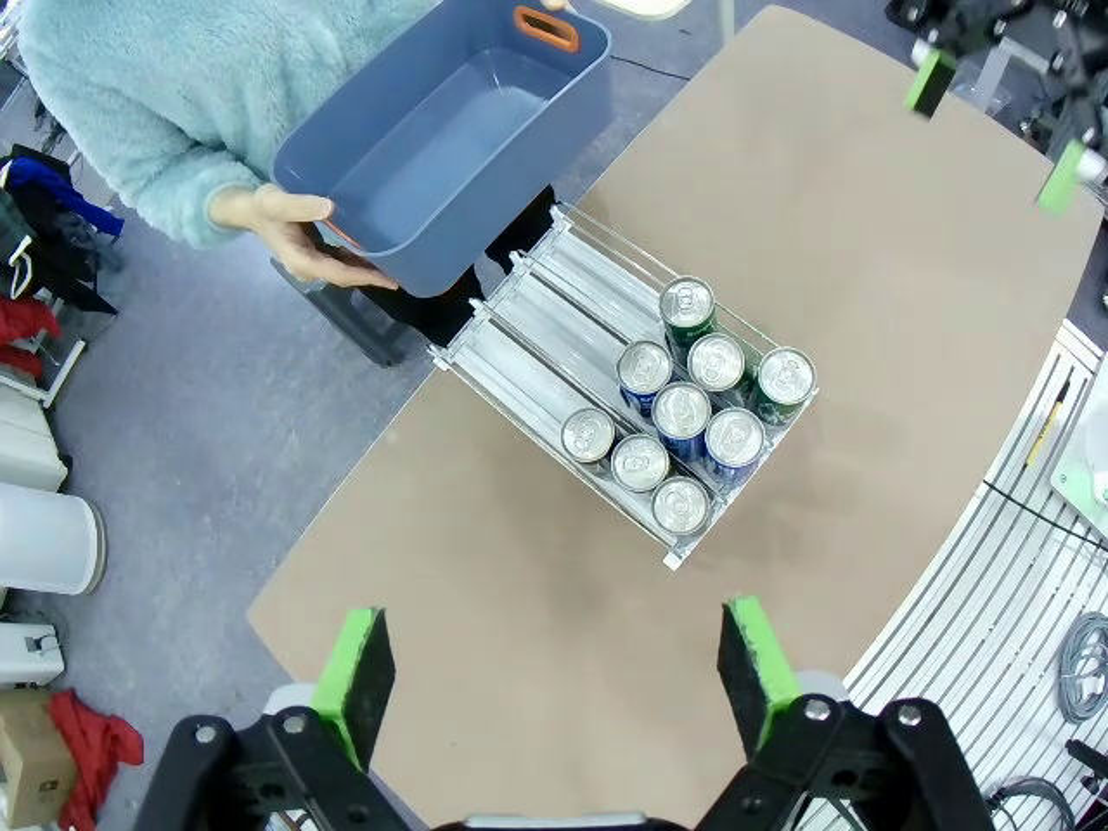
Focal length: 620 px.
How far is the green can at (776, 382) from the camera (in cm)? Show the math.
Physical span ≈ 5.2 cm
Edges: (758, 367), (804, 404)
Span in pixels = √((804 − 758)² + (404 − 367)²) = 59 px
Distance = focal length × physical span / span in pixels = 620 × 5.2 / 59 = 54.6 cm
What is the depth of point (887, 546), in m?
0.593
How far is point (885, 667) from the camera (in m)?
0.678
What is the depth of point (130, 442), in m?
2.001
